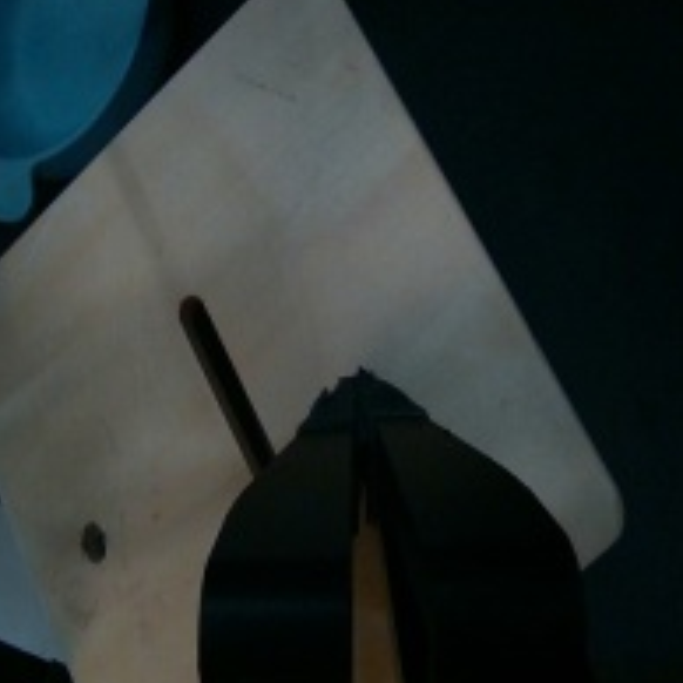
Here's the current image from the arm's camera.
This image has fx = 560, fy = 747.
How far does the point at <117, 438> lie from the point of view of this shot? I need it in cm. Approx. 15.8 cm
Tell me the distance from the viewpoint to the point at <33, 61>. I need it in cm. Approx. 27.4 cm
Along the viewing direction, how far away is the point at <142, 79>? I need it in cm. Approx. 23.9 cm
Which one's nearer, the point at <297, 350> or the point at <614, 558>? The point at <297, 350>
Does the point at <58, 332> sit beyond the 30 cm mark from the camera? No
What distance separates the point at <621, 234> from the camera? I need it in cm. Approx. 24.0 cm
